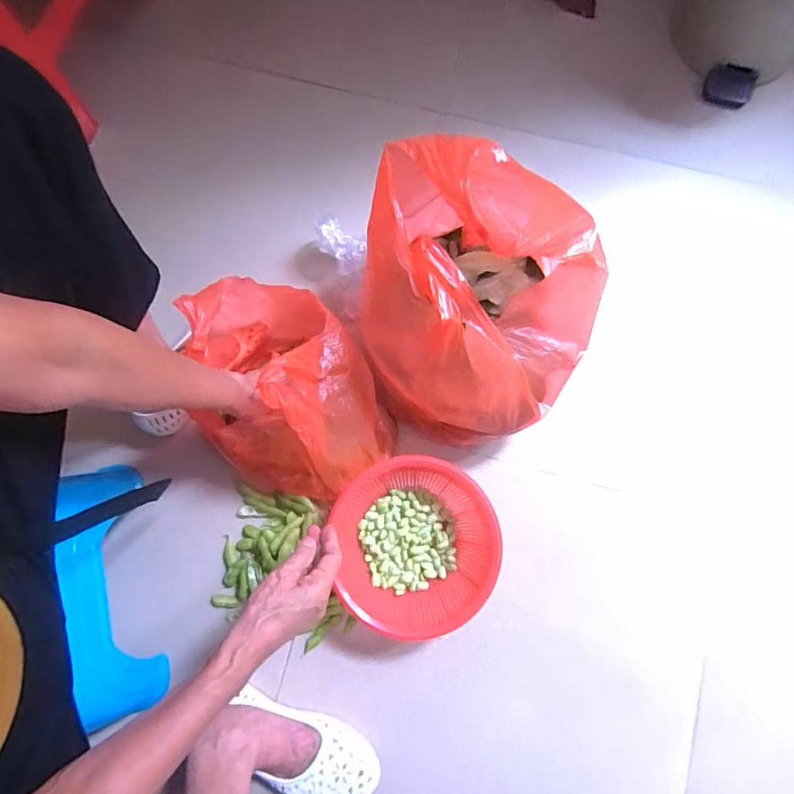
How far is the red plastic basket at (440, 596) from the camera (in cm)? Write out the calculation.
Endpoints: (414, 455), (414, 641)
Real span ≈ 22.2 cm
Apparent span = 641 − 455 = 186 px
Focal length ≈ 480 px
Depth = focal length × real span / apparent span = 480 × 22.2 / 186 = 57.3 cm
